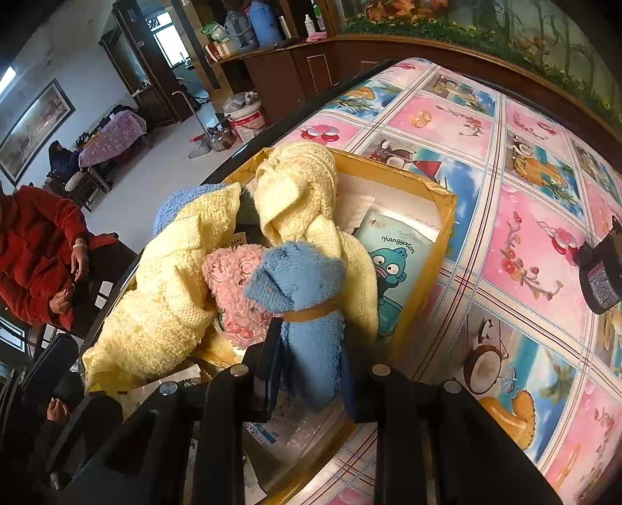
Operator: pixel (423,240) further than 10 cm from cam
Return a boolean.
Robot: True
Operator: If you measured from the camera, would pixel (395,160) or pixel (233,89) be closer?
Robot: pixel (395,160)
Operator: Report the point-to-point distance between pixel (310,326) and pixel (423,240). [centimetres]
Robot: 9.5
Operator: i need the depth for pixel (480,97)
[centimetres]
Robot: 26.2
